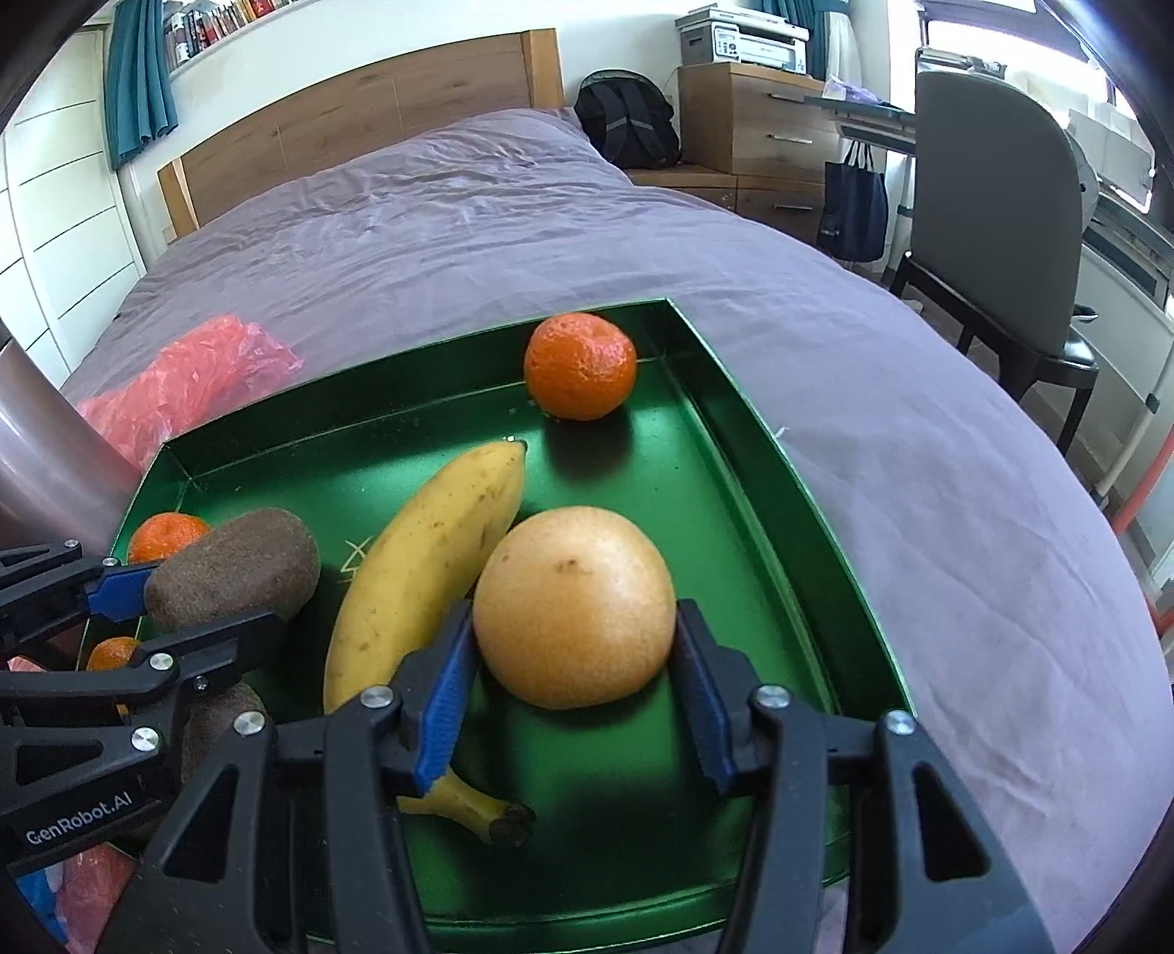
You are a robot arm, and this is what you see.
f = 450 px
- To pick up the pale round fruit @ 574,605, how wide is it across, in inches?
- Around 1.8 in, I'd say.
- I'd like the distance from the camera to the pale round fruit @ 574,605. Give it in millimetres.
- Depth: 89 mm.
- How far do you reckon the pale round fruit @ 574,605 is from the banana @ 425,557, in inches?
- I get 2.0 in.
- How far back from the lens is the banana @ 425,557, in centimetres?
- 11.8 cm or so.
